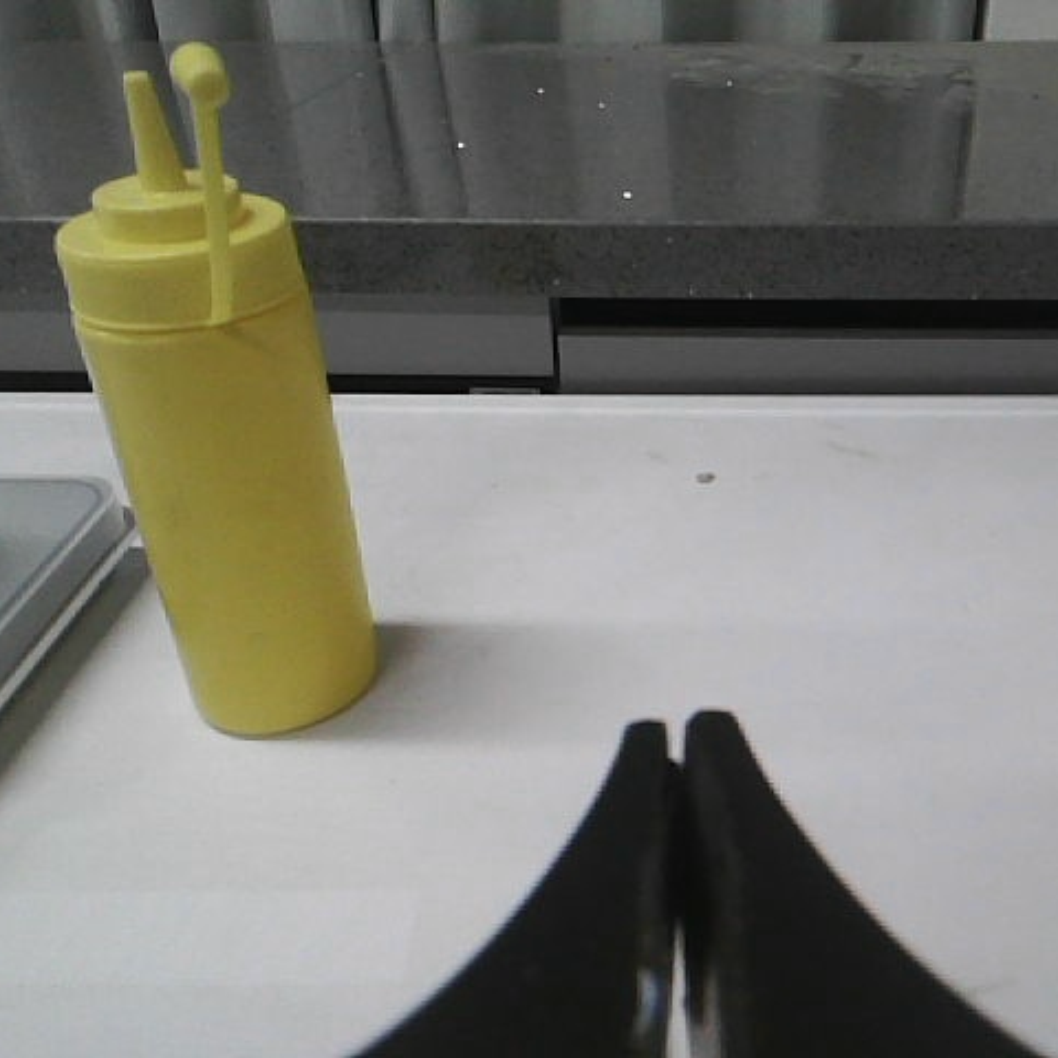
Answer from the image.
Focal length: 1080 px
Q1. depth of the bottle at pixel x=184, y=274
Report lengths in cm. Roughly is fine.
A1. Approx. 28 cm.

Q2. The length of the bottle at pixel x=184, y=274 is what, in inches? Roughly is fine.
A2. Approx. 8 in.

